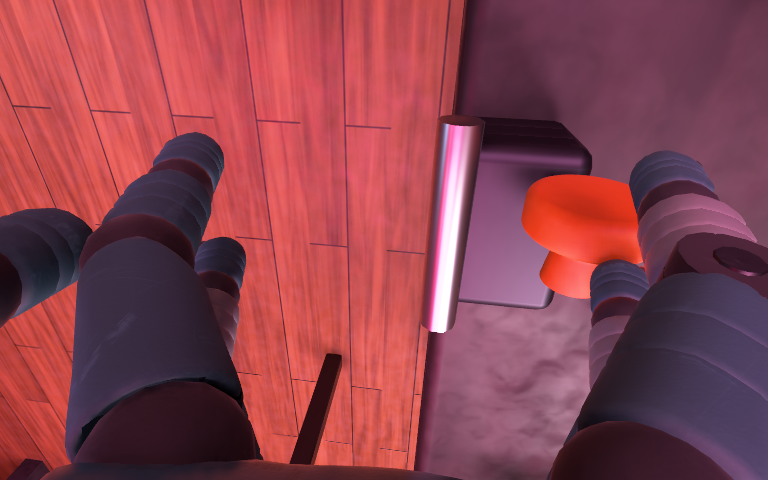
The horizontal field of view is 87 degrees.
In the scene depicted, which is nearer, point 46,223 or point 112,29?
point 46,223

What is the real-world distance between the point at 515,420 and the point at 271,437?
173.0 centimetres

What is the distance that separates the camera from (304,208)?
118.8 cm

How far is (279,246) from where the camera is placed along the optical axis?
126.8 centimetres

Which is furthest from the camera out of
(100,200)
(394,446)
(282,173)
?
(394,446)

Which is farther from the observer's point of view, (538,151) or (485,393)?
(485,393)

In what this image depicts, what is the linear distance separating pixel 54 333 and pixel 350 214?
4.541 feet

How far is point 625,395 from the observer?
0.157 ft

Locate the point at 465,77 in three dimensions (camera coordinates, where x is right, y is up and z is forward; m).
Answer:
(0.044, 0.088, 0.219)

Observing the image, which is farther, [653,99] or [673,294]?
[653,99]

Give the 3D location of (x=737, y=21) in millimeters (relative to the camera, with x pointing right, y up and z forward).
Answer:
(165, 102, 189)

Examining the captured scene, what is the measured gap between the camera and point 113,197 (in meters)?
1.256

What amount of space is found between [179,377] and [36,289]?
0.037 metres

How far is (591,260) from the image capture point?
134 mm

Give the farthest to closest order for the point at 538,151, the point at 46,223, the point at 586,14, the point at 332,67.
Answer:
the point at 332,67 → the point at 586,14 → the point at 538,151 → the point at 46,223

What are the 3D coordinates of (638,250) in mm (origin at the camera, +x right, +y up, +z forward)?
(83, -3, 132)

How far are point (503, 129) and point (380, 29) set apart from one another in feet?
2.788

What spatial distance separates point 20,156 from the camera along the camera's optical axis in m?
1.224

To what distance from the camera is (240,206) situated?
1.213 meters

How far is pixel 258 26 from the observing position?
3.137ft

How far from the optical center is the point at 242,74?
3.336 feet

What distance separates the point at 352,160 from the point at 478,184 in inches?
37.02

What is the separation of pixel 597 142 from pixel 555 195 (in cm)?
10.3
